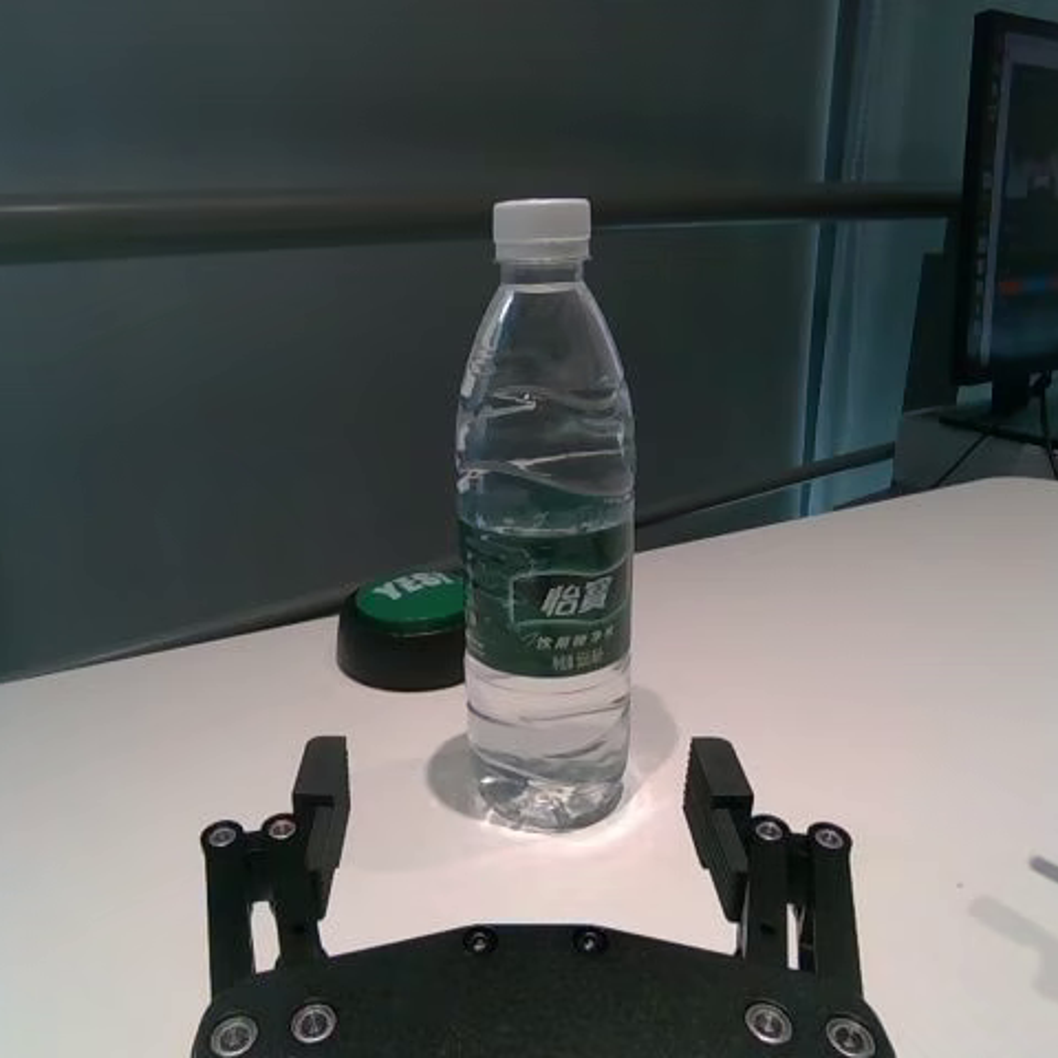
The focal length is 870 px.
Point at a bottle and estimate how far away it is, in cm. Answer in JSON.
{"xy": [547, 461], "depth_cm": 27.9}
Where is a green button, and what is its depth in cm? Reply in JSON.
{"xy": [424, 600], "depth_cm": 43.8}
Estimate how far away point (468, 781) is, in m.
0.36
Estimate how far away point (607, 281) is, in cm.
111.8
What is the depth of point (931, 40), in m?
1.30
